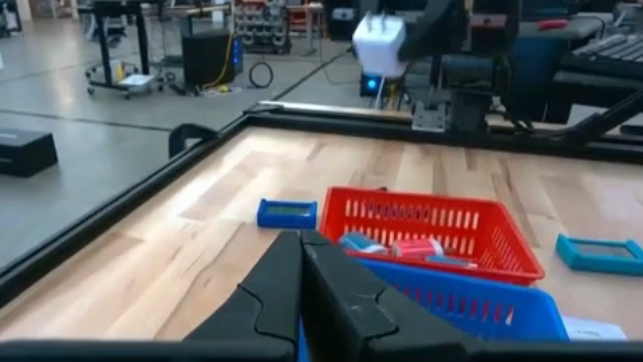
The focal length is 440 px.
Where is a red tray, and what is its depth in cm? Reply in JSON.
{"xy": [468, 223], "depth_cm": 38.3}
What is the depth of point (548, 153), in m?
0.631
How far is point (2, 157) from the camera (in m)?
2.782
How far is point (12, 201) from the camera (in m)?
2.434
